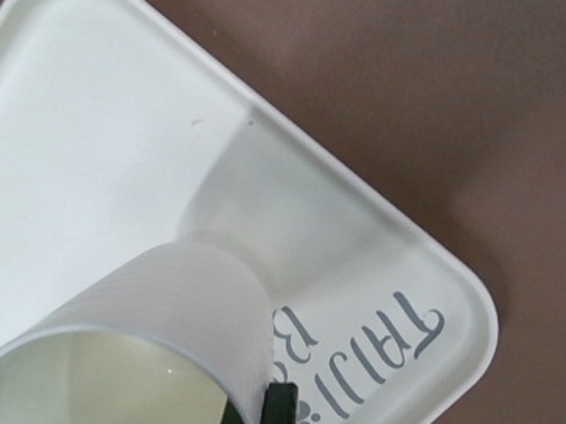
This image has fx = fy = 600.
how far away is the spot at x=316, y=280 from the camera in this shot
23.5 centimetres
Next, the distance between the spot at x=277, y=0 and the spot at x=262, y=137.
4.9 centimetres
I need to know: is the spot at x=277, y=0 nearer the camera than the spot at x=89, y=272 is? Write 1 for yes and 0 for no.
1
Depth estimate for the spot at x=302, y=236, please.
23.1 centimetres
